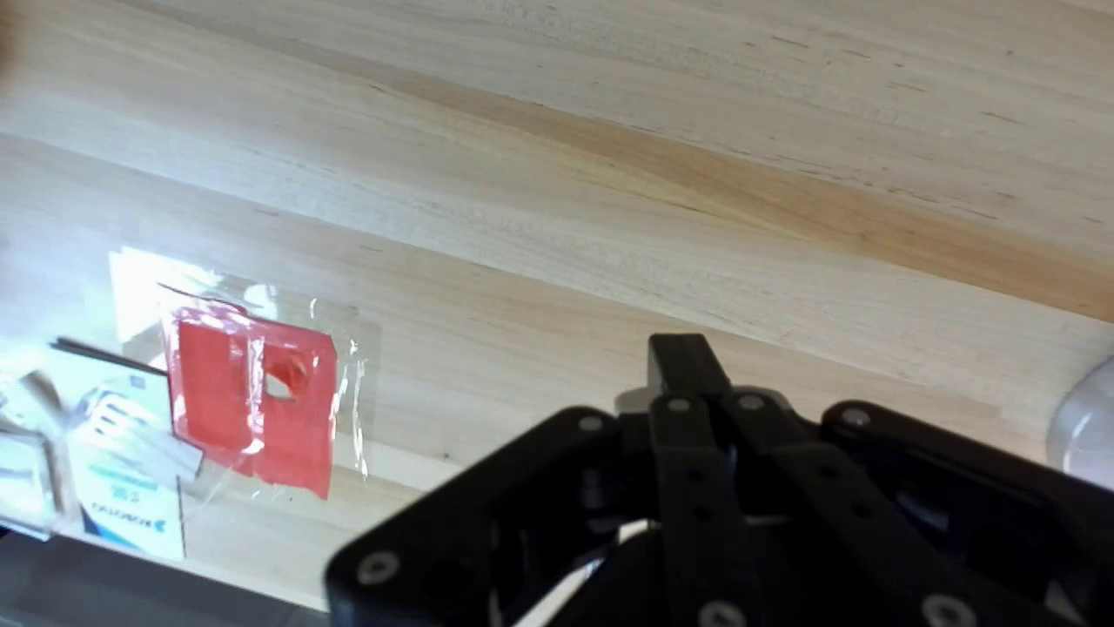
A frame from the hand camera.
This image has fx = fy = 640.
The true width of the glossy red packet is 0.128 m.
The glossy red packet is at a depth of 0.453 m.
